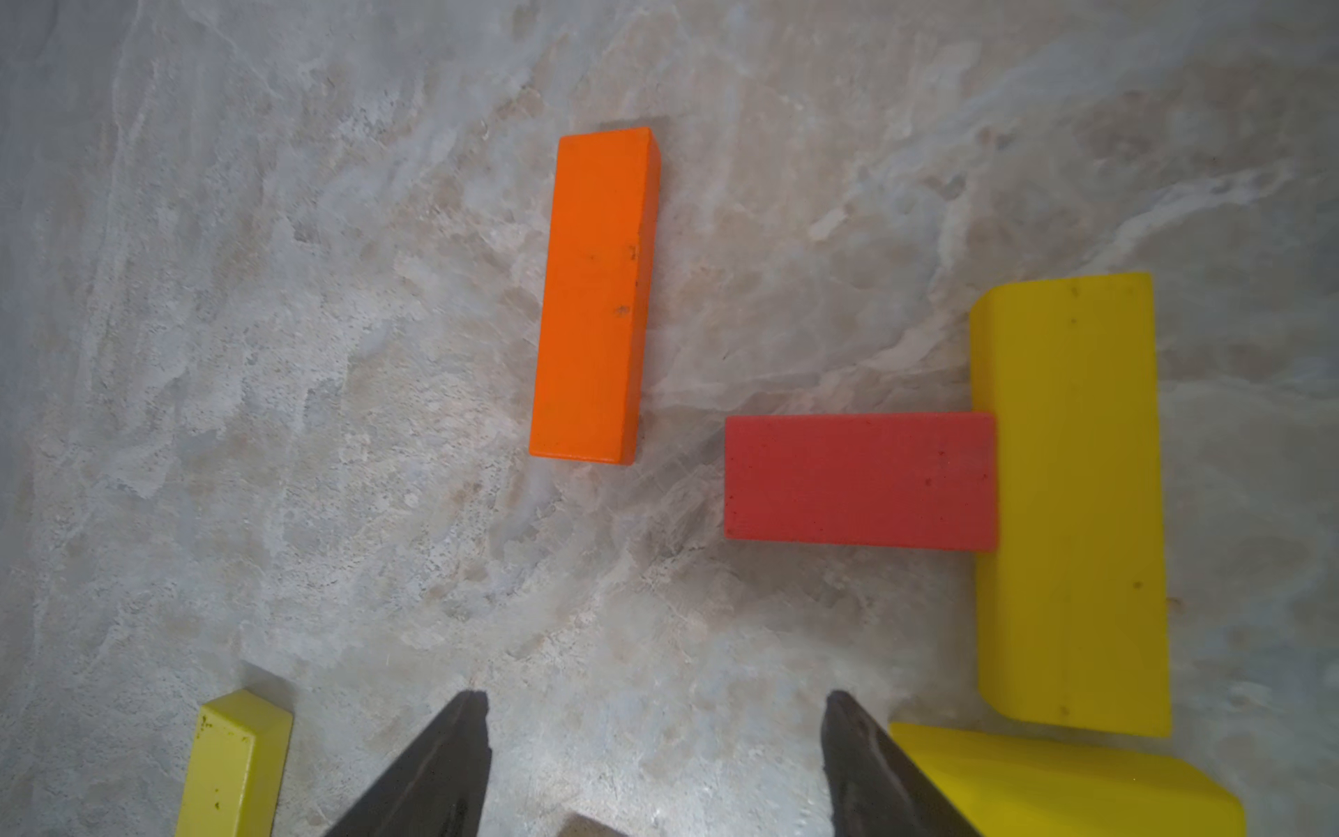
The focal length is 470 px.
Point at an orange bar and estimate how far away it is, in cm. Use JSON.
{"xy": [607, 184], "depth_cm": 13.9}
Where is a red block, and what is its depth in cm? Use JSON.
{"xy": [890, 478], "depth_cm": 11.4}
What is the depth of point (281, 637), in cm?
18.1
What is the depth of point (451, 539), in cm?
16.2
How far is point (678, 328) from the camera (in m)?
0.146
